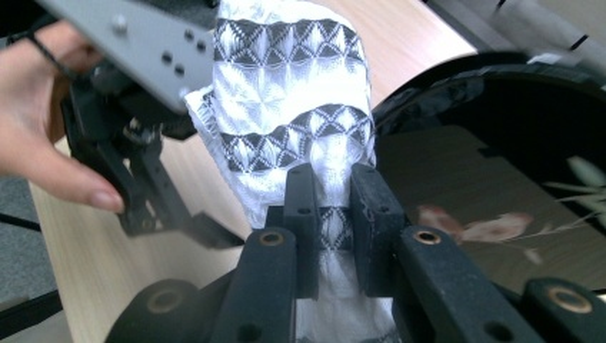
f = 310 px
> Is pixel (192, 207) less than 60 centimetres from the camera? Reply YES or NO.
YES
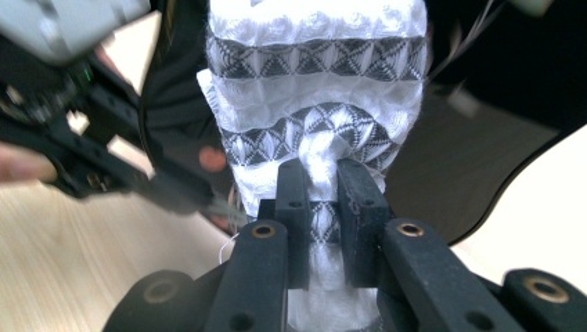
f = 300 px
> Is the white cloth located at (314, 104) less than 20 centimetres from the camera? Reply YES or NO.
YES
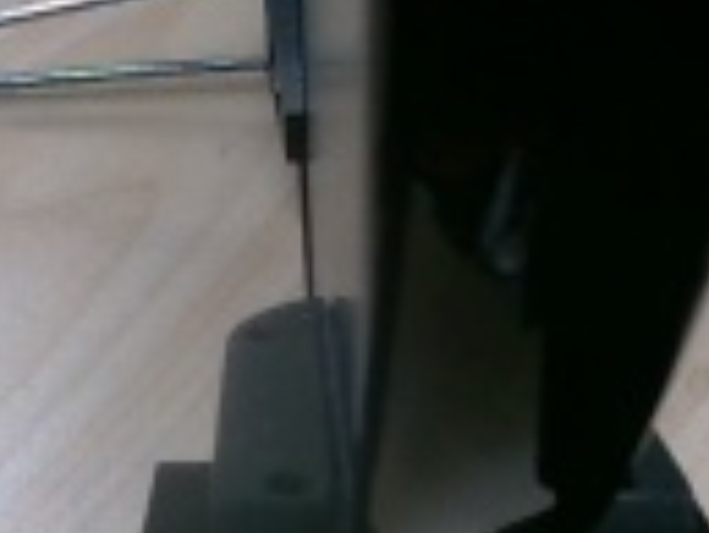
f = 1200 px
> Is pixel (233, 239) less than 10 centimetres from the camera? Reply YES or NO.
NO
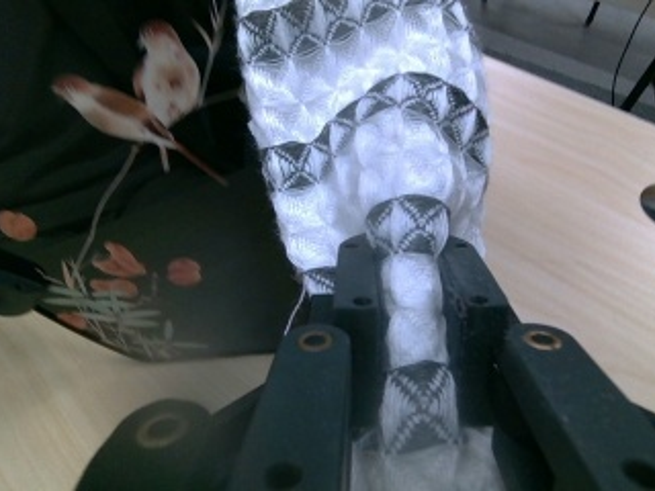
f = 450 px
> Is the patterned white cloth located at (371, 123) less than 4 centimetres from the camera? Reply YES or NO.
NO
